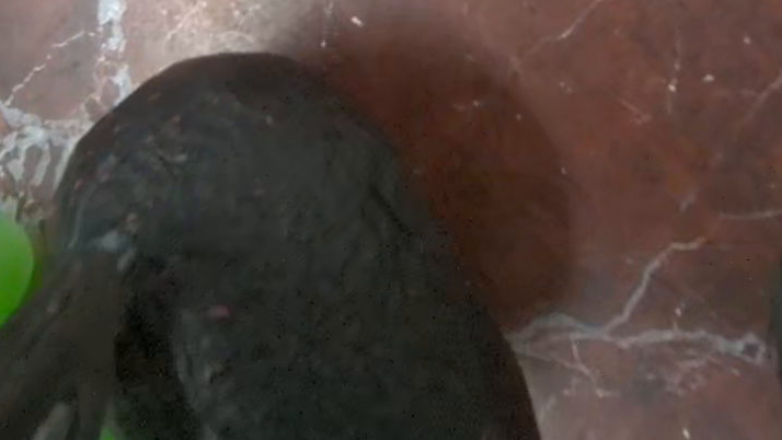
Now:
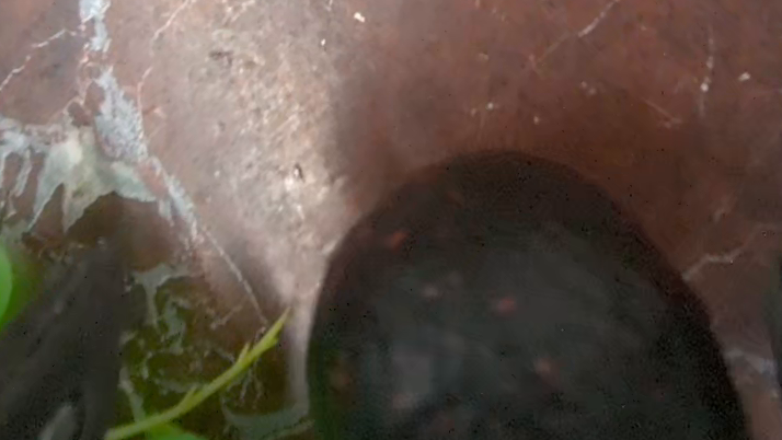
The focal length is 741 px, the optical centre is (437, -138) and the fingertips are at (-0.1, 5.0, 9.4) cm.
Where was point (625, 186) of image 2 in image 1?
[599, 178]
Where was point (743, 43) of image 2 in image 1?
[707, 47]
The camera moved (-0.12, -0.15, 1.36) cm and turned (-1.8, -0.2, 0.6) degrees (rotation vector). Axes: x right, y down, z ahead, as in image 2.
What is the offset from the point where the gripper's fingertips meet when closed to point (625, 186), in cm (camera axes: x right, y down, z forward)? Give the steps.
Same point in image 1: (599, 178)
Lens distortion: small
Corrected for the turn = (599, 178) rotated by (1.8, 0.2, -0.6) degrees = (603, 149)
Disparity in y = 149 - 186 = -37 px
Pixels from centre = 149 - (-138) = 287 px
Depth = (focal length * move down - pixels from centre * move ahead) / disparity = (741 * (-0.15) - 287 * 1.36) / (-37) = (-111.15 - 390.32) / (-37) = -501.47 / (-37) = 13.6 cm
Right of the camera ≈ 3.5 cm
Down from the camera ≈ 5.5 cm
From the fingertips = (right, down, depth) - fingertips = (3.5, 5.5, 13.6) - (-0.1, 5.0, 9.4) = (3.6, 0.5, 4.2) cm
Between the fingers? no
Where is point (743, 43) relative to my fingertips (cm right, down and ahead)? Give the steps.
Same point in image 1: (707, 47)
Lens distortion: small
Corrected for the turn = (707, 47) rotated by (1.8, 0.2, -0.6) degrees = (710, 20)
Disparity in x = 710 - 743 = -33 px
Pixels from centre = 710 - 437 = 273 px
Depth = (focal length * move right - pixels from centre * move ahead) / disparity = (741 * (-0.12) - 273 * 1.36) / (-33) = (-88.92 - 371.28) / (-33) = -460.2 / (-33) = 13.9 cm
Right of the camera ≈ 5.8 cm
Down from the camera ≈ 3.2 cm
From the fingertips = (right, down, depth) - fingertips = (5.8, 3.2, 13.9) - (-0.1, 5.0, 9.4) = (5.9, -1.8, 4.5) cm
Between the fingers? no
